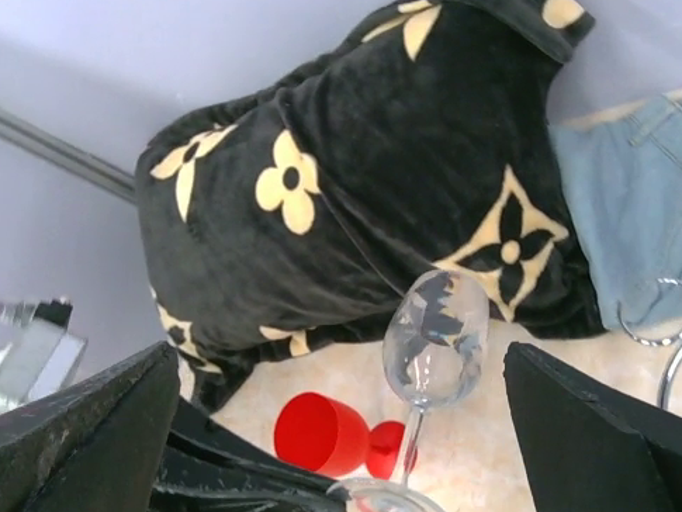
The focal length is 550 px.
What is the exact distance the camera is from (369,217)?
562mm

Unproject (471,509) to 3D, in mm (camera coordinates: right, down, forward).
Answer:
(142, 276, 582)

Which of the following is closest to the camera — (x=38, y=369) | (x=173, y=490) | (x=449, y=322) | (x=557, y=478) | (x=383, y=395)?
(x=557, y=478)

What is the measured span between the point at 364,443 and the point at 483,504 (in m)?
0.148

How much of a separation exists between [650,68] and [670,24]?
6.1cm

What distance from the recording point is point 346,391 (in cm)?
73.4

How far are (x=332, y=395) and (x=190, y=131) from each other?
0.411 meters

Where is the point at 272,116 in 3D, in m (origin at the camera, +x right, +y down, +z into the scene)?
(-0.078, -0.158, 0.631)

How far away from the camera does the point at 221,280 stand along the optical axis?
0.692 meters

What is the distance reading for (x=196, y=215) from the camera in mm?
689

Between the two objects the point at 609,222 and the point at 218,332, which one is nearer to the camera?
the point at 609,222

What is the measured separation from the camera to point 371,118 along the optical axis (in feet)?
1.808

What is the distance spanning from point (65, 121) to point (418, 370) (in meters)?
0.743

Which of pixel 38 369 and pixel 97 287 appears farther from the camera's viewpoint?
pixel 97 287

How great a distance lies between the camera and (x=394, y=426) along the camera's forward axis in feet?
2.194

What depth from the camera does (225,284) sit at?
691mm

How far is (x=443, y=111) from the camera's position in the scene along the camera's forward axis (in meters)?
0.521
